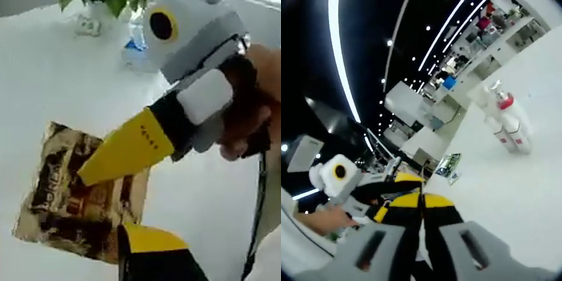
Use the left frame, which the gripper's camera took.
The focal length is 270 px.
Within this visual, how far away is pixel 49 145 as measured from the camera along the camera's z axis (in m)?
0.128

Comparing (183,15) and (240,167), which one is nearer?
(183,15)

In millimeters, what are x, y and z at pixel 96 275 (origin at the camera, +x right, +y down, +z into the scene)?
(-39, 153, 277)

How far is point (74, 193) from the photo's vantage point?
0.125 m

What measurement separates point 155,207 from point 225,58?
0.817ft

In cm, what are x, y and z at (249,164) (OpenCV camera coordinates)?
(20.8, 4.7, 47.7)

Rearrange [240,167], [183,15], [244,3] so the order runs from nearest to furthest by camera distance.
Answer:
1. [183,15]
2. [240,167]
3. [244,3]

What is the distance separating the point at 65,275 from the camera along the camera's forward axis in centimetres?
26.9

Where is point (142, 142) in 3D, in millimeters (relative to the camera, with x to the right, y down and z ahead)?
(1, 1, 131)

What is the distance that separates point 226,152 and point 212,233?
18.4 centimetres

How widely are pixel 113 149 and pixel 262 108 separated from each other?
0.404 feet

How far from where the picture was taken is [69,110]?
0.522 metres

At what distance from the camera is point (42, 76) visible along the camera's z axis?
633 millimetres

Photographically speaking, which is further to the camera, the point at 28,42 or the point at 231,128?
the point at 28,42

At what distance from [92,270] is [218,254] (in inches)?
6.36

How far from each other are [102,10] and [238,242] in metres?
0.858

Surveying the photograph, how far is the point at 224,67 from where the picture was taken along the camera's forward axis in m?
0.161

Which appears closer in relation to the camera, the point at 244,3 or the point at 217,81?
the point at 217,81

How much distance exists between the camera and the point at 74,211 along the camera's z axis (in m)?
0.122

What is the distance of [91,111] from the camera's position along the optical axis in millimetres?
531

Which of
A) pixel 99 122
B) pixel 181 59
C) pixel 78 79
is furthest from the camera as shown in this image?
pixel 78 79

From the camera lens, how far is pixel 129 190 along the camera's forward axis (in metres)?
0.140

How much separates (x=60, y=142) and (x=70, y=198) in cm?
2.9
